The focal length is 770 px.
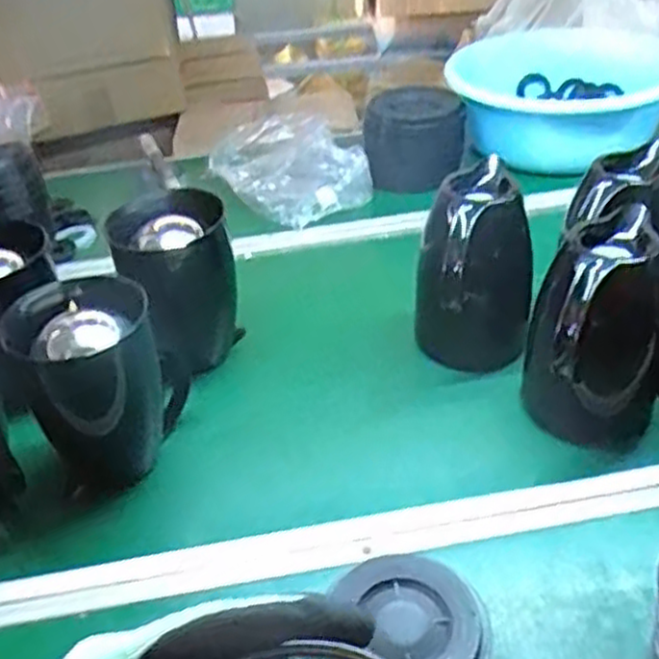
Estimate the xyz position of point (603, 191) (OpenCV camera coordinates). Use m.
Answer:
(0.277, -0.139, 0.785)

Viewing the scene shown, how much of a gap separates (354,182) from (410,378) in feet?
1.34

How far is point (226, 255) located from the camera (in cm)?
83.0

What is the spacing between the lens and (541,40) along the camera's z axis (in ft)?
4.59

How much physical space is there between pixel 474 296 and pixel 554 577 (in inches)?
12.81

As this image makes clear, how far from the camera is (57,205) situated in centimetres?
121.1

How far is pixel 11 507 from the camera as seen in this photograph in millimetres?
755

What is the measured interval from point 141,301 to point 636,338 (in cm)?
47.3

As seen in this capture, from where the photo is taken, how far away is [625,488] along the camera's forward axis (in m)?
0.71

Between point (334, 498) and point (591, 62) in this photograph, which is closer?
point (334, 498)

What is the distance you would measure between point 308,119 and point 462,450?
71.3cm

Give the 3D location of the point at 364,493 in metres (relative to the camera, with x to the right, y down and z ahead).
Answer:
(0.035, 0.167, 0.783)

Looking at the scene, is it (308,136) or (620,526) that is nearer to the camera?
(620,526)

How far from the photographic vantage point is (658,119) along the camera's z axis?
1.23 m

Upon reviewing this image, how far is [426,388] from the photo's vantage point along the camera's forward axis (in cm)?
87.1

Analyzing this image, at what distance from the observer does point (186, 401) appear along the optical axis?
0.84 meters

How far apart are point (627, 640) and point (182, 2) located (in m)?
1.99

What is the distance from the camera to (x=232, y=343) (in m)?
0.93

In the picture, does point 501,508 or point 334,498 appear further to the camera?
point 334,498

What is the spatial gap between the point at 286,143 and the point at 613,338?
0.70 metres

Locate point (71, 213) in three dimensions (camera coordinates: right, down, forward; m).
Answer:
(-0.411, -0.185, 1.213)

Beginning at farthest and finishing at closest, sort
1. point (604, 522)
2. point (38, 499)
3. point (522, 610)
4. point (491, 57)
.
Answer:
point (491, 57), point (38, 499), point (604, 522), point (522, 610)

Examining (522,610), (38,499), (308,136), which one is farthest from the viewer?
(308,136)
